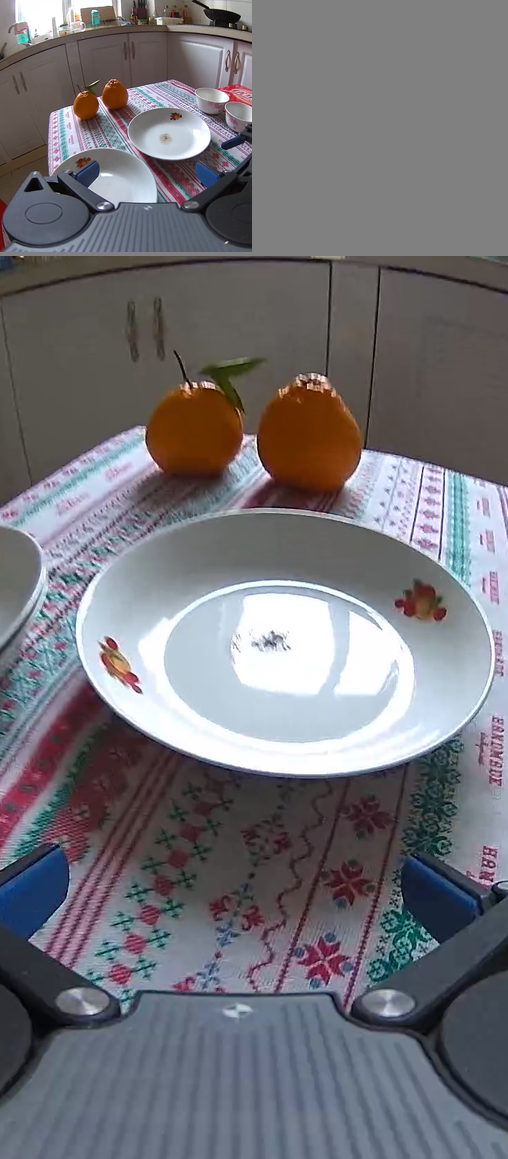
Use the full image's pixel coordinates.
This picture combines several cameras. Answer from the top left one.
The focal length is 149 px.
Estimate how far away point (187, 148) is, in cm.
31.4
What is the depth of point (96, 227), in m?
0.05
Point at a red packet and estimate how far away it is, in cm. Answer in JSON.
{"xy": [247, 96], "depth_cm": 56.6}
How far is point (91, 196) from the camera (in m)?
0.07
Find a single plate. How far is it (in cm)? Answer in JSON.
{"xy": [169, 132], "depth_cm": 36.2}
